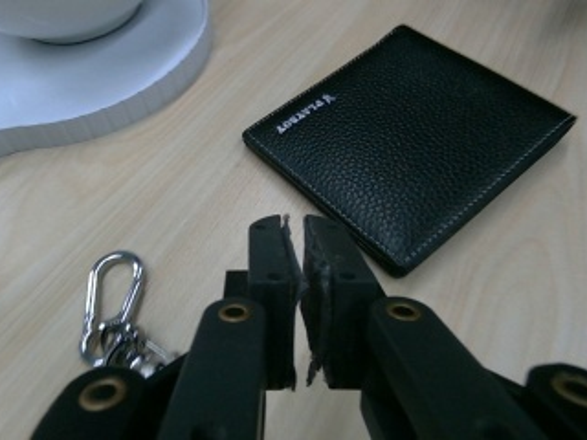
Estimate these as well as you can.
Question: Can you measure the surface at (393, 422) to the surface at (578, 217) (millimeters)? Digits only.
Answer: 154

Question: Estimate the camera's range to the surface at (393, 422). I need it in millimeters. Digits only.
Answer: 62

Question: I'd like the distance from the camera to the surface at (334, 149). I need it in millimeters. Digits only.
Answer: 174

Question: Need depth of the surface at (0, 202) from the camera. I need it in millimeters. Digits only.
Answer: 174

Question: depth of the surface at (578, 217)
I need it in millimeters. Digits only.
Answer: 173

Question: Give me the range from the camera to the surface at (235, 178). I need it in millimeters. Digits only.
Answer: 182

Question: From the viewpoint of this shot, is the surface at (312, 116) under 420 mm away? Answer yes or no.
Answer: Yes.

